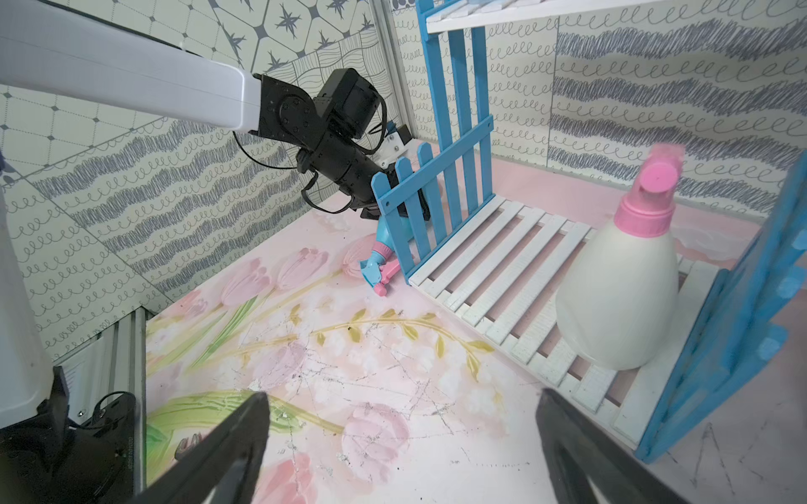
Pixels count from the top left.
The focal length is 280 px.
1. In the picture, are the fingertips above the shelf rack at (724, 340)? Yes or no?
no
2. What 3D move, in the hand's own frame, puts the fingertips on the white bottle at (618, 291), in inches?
6.4 inches to the right; 1.4 inches down; 4.5 inches forward
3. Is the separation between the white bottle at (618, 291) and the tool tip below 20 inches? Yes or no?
yes
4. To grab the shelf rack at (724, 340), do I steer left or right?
right
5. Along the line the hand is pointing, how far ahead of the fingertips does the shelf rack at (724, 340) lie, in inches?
roughly 2.1 inches
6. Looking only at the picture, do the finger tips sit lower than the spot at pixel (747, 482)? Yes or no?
no
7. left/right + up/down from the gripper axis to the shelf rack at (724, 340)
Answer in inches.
6.8 inches to the right; 0.8 inches down
